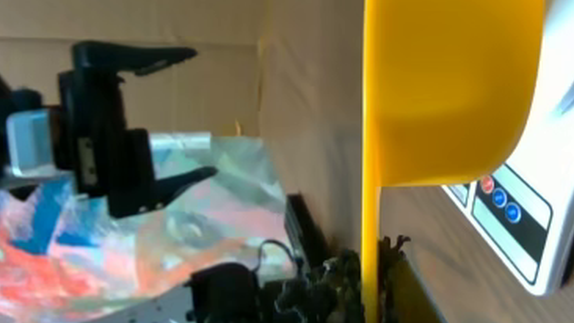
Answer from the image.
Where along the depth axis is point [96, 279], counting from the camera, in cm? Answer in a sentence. Relative to the camera, point [96, 279] sits at a depth of 126.8 centimeters.
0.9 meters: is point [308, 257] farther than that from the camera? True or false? false
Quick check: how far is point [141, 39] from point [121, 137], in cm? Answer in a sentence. The direct distance between point [141, 39] and point [121, 137] works out to 65.3 centimeters.
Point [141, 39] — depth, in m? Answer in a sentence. Relative to the camera, point [141, 39] sits at a depth of 1.021 meters.
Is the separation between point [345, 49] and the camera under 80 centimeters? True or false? true
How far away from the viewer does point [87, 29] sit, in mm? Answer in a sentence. Seen from the camera, point [87, 29] lies at a depth of 994 millimeters.
